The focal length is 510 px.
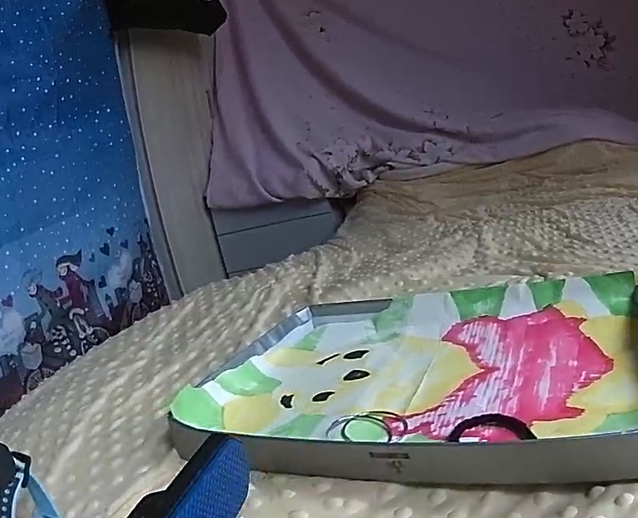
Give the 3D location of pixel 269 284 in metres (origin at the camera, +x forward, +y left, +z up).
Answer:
(0.718, 0.070, -0.035)

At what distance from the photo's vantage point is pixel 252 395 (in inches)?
16.90

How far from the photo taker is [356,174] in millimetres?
1421

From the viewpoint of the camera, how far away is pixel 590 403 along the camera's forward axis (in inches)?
11.33

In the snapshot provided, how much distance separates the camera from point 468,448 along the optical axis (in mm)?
237

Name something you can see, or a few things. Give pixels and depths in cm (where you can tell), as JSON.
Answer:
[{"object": "shallow grey box", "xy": [514, 464], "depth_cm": 23.1}, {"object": "black band", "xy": [493, 428]}]

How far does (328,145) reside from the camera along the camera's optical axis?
1.47 m

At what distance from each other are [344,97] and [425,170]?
16.21 inches

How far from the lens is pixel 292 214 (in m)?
1.51

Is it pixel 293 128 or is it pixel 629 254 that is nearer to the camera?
pixel 629 254

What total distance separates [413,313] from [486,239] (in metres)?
0.31

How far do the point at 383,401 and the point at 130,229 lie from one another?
1.03 metres

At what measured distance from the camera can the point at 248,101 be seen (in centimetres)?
162.2

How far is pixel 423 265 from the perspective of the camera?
26.68 inches

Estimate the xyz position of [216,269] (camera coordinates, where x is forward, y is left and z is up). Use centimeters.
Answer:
(164.5, 33.5, -3.1)

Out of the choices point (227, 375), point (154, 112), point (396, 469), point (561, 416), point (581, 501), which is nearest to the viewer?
point (581, 501)

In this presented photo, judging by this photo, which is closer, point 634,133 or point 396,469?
point 396,469

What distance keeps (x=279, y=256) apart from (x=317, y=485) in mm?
1293
